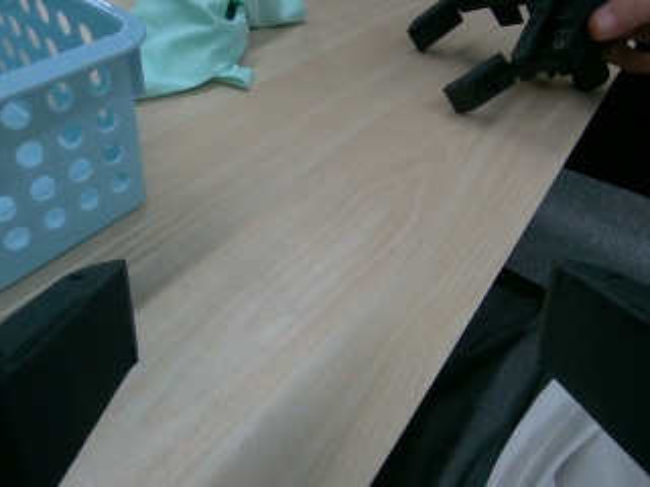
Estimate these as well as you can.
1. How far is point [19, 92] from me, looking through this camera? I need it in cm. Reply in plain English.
The distance between the lens and point [19, 92] is 11 centimetres.
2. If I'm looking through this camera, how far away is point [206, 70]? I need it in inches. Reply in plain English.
Relative to the camera, point [206, 70] sits at a depth of 11 inches.
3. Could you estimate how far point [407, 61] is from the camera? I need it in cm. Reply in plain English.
From the viewpoint of this photo, point [407, 61] is 35 centimetres away.
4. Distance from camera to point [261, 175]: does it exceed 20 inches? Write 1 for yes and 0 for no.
0
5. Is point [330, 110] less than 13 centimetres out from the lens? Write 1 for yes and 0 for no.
0
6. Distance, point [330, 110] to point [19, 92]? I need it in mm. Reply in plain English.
Straight-line distance, point [330, 110] to point [19, 92]: 199 millimetres.
